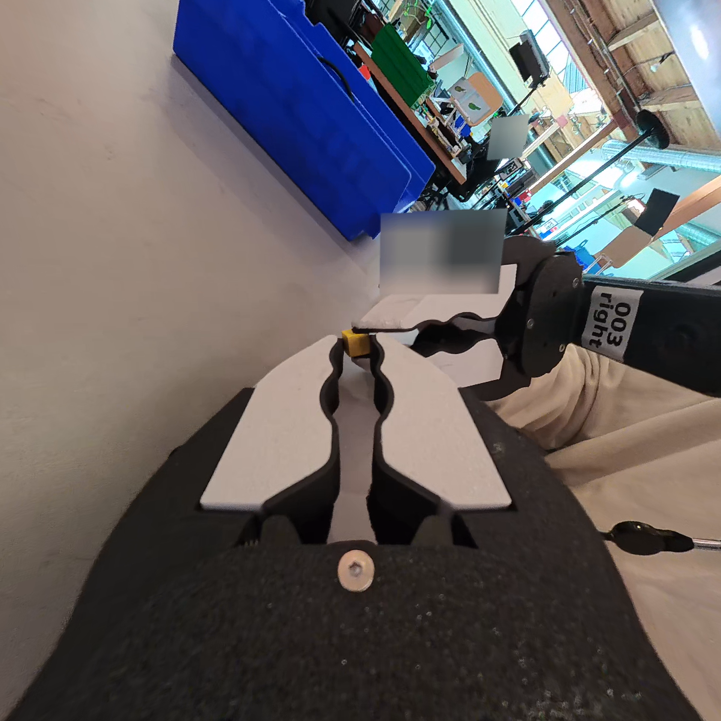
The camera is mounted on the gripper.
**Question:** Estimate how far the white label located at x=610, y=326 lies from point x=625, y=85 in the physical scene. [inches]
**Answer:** 305

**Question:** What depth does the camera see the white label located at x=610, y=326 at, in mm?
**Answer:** 170

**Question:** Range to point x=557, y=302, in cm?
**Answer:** 18

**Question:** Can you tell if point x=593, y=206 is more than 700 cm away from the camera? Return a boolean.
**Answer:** false

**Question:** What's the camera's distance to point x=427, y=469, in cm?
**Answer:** 7

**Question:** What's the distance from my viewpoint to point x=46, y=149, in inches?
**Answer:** 7

